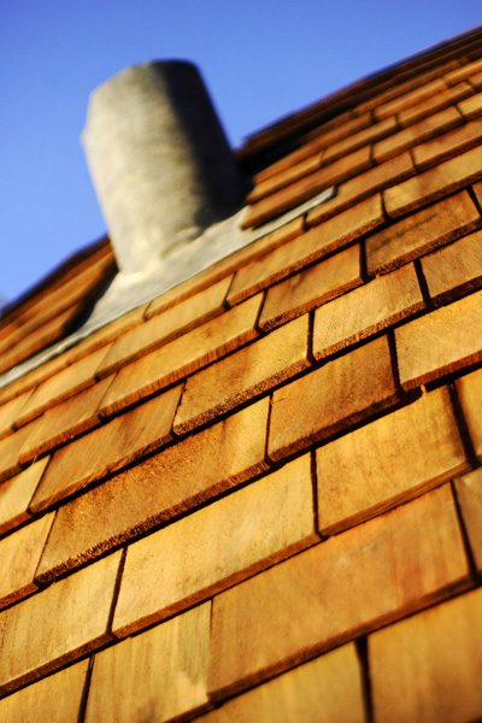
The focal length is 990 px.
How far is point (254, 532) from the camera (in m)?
0.879
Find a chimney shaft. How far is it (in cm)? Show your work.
Position in the image: (157, 162)
Endpoints: (152, 63), (164, 256)
Apparent span = sqrt((164 - 152)**2 + (256 - 63)**2) = 193 px
True span ~ 30.0 cm
Distance = focal length * true span / apparent span = 990 * 30.0 / 193 = 153.9 cm
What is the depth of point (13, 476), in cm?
113.8
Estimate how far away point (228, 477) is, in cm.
92.3
